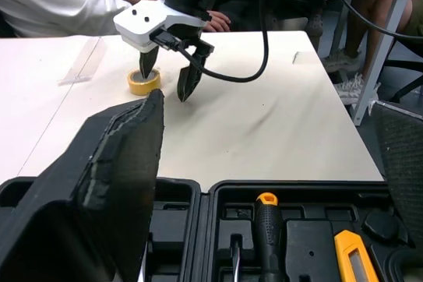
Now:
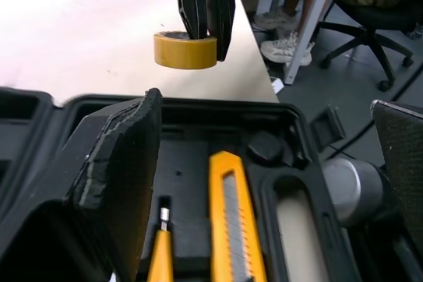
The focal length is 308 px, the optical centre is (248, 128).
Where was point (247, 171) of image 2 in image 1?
[370, 250]
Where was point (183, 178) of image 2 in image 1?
[316, 257]
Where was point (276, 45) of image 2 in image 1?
[341, 88]
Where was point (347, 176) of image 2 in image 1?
out of view
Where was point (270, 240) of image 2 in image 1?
out of view
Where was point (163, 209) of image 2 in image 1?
out of view
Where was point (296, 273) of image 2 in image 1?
out of view
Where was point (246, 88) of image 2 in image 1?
[348, 161]
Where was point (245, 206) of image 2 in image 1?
out of view
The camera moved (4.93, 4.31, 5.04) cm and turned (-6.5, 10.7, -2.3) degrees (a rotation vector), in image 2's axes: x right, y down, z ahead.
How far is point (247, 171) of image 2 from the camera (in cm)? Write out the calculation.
Same point in image 1: (370, 250)
Lens distortion: small
Without the rotation = (370, 250) rotated by (6.5, -10.7, 2.3) degrees = (300, 209)
Disparity in x = 300 - 247 = 53 px
Pixels from centre = 300 - 248 = 52 px
Depth = (focal length * move right - pixels from centre * move ahead) / disparity = (308 * 4.93 - 52 * 5.04) / 53 = (1518.44 - 262.08) / 53 = 1256.36 / 53 = 23.7 cm
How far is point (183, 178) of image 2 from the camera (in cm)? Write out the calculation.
Same point in image 1: (316, 257)
Lens distortion: small
Without the rotation = (316, 257) rotated by (6.5, -10.7, 2.3) degrees = (252, 217)
Disparity in x = 252 - 183 = 69 px
Pixels from centre = 252 - 248 = 4 px
Depth = (focal length * move right - pixels from centre * move ahead) / disparity = (308 * 4.93 - 4 * 5.04) / 69 = (1518.44 - 20.16) / 69 = 1498.28 / 69 = 21.7 cm
